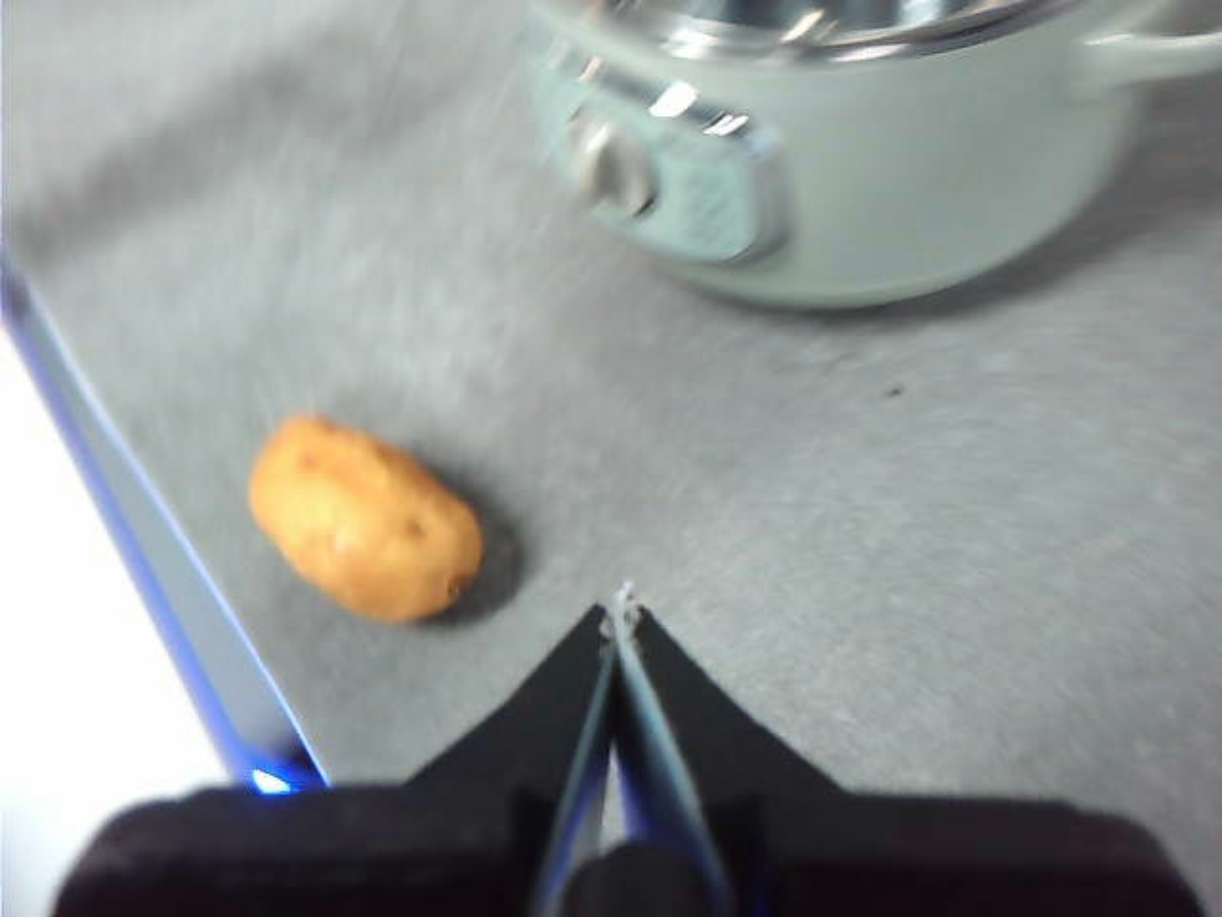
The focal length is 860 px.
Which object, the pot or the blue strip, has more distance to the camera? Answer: The blue strip
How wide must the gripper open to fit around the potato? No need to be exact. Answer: 0.06 meters
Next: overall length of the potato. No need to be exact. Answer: 0.10 meters
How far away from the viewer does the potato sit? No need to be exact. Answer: 0.30 meters
